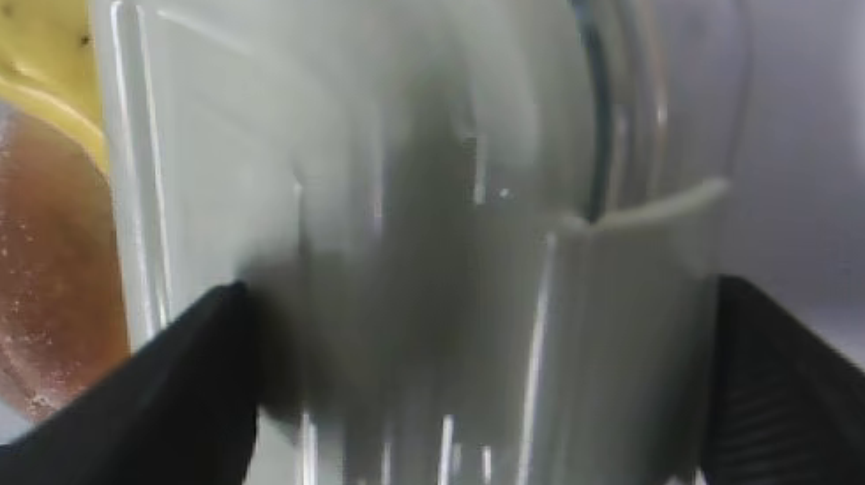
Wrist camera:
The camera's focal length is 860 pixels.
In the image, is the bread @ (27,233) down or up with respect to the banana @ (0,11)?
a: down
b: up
a: down
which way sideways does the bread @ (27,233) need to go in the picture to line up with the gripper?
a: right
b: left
a: right
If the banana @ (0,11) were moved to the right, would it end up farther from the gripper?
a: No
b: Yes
a: No
